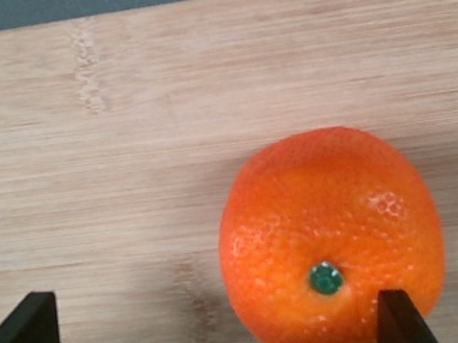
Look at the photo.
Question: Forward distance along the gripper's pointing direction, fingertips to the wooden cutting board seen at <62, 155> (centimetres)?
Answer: Looks like 4.5 cm.

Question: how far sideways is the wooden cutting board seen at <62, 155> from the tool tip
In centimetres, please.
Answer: Approximately 6.2 cm to the left.

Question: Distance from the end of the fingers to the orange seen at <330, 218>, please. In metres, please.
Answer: 0.051 m from the fingertips.

